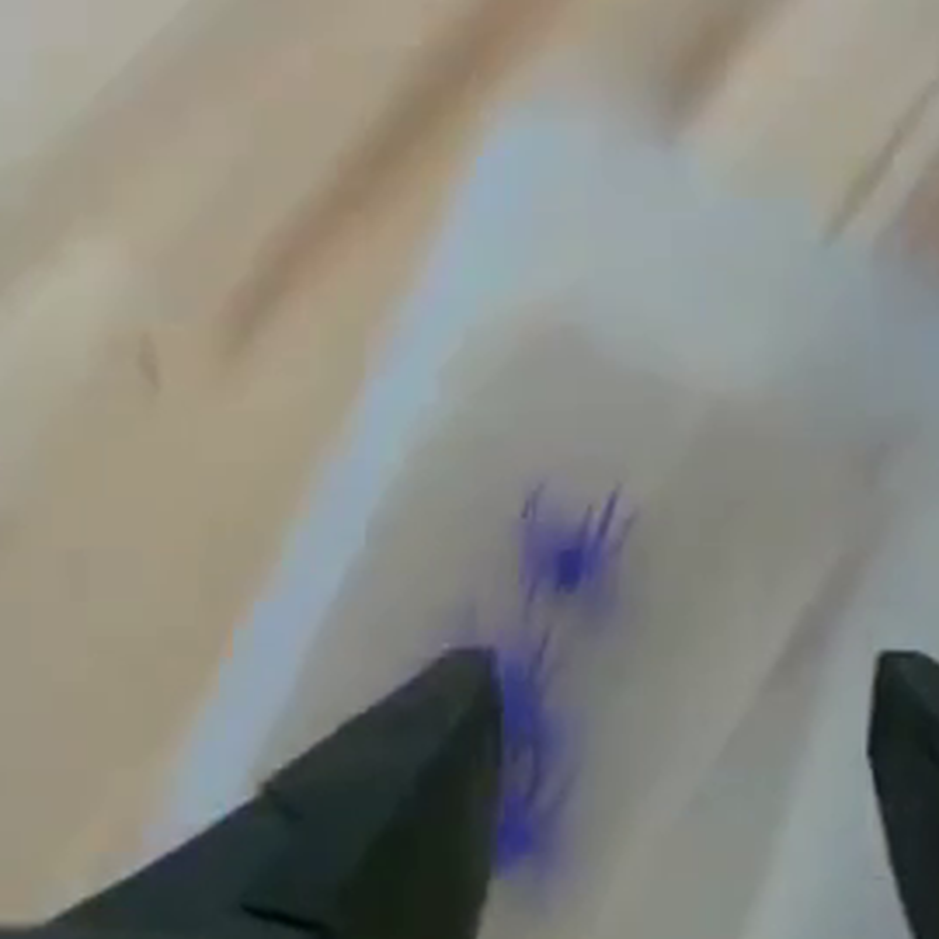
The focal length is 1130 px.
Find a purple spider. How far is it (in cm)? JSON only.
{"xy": [568, 551], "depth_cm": 24.5}
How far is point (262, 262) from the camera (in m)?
0.241
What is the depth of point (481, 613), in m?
0.237
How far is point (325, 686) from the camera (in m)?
0.225
